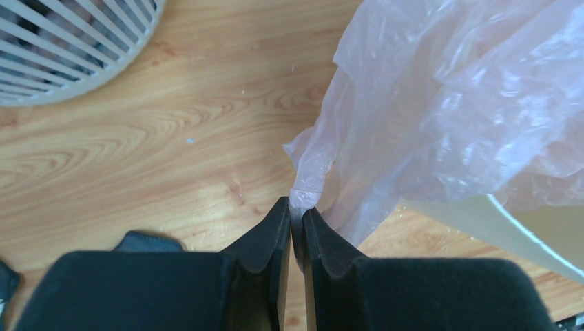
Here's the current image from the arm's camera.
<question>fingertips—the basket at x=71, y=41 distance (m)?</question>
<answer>0.201</answer>
